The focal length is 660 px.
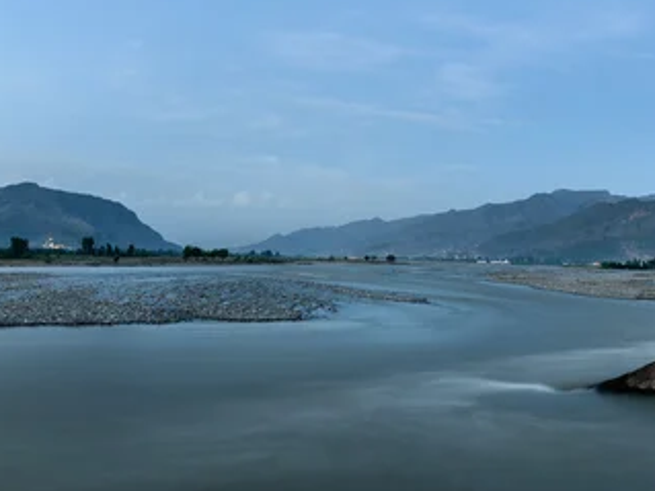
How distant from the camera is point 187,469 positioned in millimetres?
14908

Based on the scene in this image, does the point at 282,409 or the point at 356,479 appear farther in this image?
the point at 282,409

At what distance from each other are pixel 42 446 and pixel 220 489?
5496mm

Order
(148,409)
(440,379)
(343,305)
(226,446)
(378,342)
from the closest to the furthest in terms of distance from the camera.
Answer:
(226,446) < (148,409) < (440,379) < (378,342) < (343,305)

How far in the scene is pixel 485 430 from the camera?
58.8 feet

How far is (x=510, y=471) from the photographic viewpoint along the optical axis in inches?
567

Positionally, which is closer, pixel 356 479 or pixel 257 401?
pixel 356 479

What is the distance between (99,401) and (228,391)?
13.4 feet

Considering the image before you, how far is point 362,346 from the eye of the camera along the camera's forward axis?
34673 millimetres

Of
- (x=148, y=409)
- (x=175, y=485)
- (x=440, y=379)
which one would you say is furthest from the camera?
(x=440, y=379)

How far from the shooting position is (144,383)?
24392 millimetres

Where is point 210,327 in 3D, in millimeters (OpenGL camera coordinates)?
(-6867, -4940, -40696)

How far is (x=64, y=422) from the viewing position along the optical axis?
19.0 metres

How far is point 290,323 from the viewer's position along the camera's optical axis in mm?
43975

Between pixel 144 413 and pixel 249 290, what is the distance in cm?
5197

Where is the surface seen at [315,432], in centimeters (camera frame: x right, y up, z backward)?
(-29, -503, -1788)

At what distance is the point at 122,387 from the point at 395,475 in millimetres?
12607

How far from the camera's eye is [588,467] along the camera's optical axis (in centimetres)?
1475

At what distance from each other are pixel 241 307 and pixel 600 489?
41.1 meters

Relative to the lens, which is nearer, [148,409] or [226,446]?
[226,446]

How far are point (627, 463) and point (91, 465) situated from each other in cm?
1227

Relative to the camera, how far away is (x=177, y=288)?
73.5m

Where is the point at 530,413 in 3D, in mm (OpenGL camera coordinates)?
(6315, -5224, -19808)
